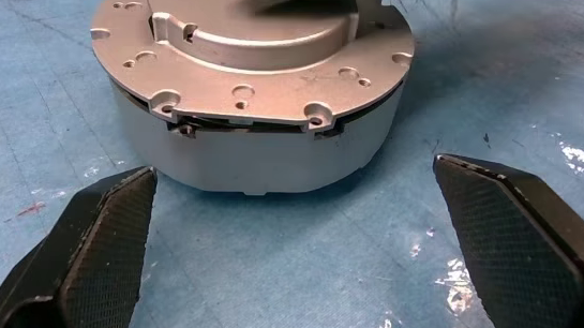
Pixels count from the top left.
Input: Does the width of the motor housing near x=266, y=148 exceed 0.031 metres? (yes/no)
Output: yes
Input: From the image, estimate how long the motor housing near x=266, y=148 really is. Use meters. Just the number.
Output: 0.09
Input: the depth at the lid near x=234, y=40 (meters)? Just the number.
Output: 0.11
